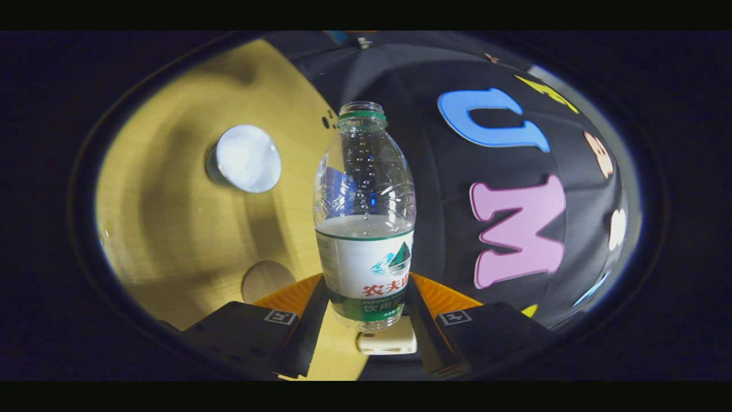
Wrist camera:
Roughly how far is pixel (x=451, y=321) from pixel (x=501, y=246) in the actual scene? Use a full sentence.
distance from pixel (x=451, y=321) to pixel (x=501, y=246) is roughly 0.449 metres
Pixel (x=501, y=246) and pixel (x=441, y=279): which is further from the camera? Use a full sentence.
Depth comparison of pixel (x=501, y=246) and pixel (x=441, y=279): the farther is pixel (x=441, y=279).
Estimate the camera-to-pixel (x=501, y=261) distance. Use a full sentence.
Pixel (x=501, y=261) has a depth from the camera of 0.358 metres.
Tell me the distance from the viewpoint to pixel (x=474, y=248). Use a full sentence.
The distance between the lens and pixel (x=474, y=248) is 0.400 metres.
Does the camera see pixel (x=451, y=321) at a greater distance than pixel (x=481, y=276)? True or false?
False.
